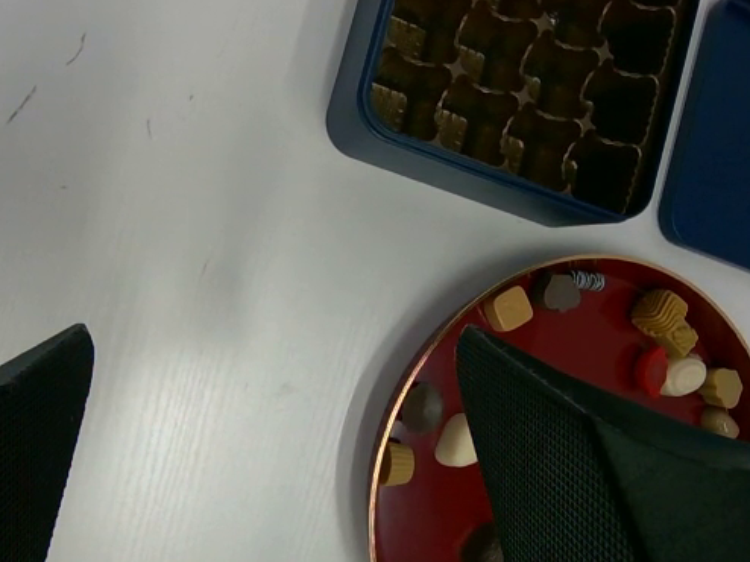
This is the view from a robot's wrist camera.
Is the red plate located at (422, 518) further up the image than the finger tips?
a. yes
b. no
b
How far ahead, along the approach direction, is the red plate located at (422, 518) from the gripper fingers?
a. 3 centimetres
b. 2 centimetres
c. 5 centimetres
a
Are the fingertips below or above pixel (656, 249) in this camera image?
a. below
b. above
a
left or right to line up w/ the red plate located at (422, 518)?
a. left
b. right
b
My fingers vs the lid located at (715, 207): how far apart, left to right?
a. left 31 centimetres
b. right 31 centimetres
b
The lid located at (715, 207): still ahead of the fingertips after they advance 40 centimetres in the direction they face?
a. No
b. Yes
a
